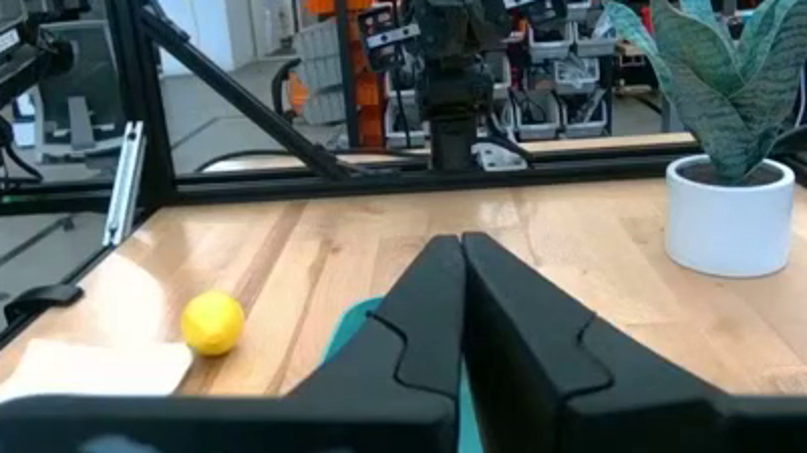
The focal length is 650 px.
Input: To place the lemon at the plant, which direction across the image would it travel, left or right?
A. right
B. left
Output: A
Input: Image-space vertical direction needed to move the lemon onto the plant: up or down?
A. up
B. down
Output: A
